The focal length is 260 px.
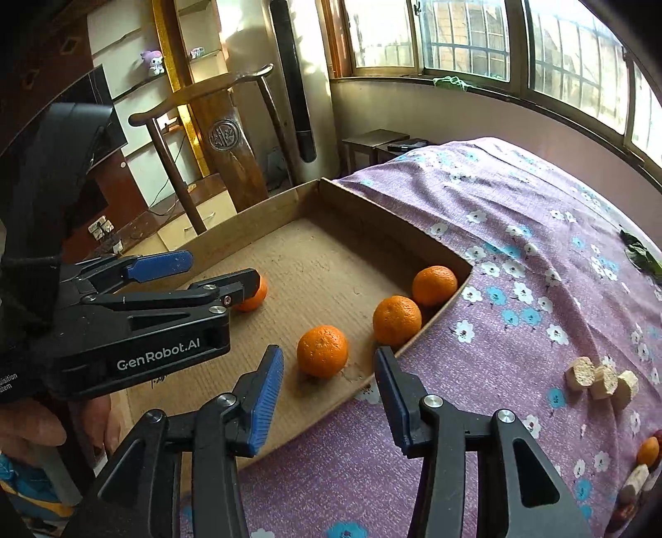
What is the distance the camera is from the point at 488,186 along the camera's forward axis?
0.322 metres

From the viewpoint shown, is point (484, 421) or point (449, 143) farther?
point (449, 143)

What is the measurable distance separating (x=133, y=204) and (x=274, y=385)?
2.042 metres

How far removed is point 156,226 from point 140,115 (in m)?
1.120

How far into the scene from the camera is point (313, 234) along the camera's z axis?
271 millimetres

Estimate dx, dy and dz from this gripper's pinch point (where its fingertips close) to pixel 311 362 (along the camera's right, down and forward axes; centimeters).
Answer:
(-1.1, 1.2, 2.6)

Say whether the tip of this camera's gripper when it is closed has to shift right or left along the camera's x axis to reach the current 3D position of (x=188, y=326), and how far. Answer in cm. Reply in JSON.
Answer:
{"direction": "left", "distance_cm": 5.3}

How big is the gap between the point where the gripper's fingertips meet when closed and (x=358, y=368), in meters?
0.052

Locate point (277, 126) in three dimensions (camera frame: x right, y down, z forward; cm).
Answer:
(-15.8, -50.5, 68.3)

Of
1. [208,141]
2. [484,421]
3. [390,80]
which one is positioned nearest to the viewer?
[484,421]

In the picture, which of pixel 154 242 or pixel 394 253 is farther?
pixel 154 242

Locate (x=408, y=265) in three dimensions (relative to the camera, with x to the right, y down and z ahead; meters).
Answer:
(0.074, -0.019, 0.224)

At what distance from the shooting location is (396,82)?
1.139 m

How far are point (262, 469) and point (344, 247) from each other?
208 mm

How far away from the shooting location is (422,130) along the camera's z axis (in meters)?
1.245

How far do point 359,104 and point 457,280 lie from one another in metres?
1.823

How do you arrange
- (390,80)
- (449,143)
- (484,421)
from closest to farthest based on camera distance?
(484,421), (449,143), (390,80)

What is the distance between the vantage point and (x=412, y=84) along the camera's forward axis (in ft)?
3.511

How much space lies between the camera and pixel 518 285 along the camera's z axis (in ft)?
0.655

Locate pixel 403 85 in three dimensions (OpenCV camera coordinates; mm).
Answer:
(456, -1199, 1119)

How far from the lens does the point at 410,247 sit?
21.9 centimetres

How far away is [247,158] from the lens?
2.198 feet

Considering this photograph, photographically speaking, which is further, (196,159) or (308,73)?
(196,159)

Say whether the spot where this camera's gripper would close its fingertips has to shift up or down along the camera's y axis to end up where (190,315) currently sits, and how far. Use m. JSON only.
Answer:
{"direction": "up", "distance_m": 0.025}

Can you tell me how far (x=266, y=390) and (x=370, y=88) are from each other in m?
1.852

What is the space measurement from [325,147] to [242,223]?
5.731ft

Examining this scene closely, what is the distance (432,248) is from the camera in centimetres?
20.0
